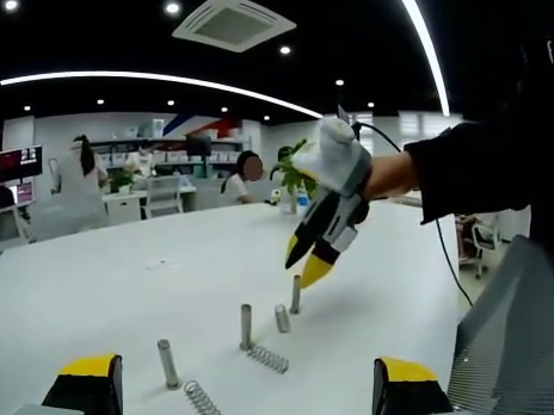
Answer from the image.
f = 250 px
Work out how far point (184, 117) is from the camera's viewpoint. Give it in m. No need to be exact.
5.73

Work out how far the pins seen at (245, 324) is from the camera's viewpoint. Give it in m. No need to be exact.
0.26

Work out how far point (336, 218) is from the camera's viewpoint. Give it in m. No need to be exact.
0.29

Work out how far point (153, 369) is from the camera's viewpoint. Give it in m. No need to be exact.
0.21

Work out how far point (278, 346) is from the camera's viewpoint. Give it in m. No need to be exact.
0.27

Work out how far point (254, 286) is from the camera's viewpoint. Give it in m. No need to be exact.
0.43

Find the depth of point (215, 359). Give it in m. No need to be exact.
0.24

